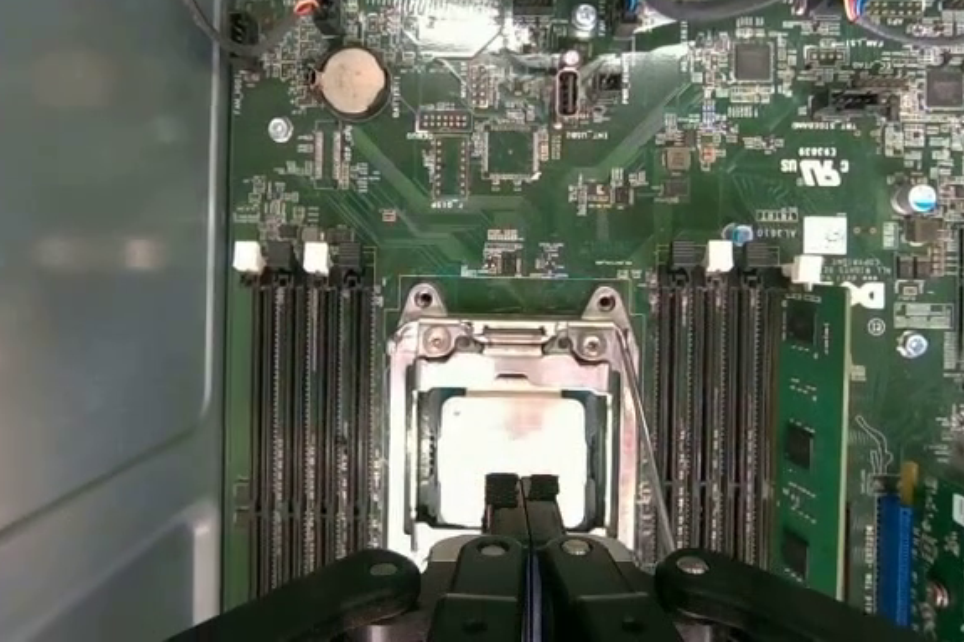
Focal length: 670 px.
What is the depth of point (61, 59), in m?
0.134
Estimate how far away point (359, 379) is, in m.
0.205
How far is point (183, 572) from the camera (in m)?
0.193
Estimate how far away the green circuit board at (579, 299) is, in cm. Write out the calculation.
Real span ≈ 22.3 cm
Opposite edges: (229, 297), (958, 302)
Apparent span = sqrt((958 - 229)^2 + (302 - 297)^2) = 729 px
Depth = focal length * real span / apparent span = 670 * 22.3 / 729 = 20.5 cm
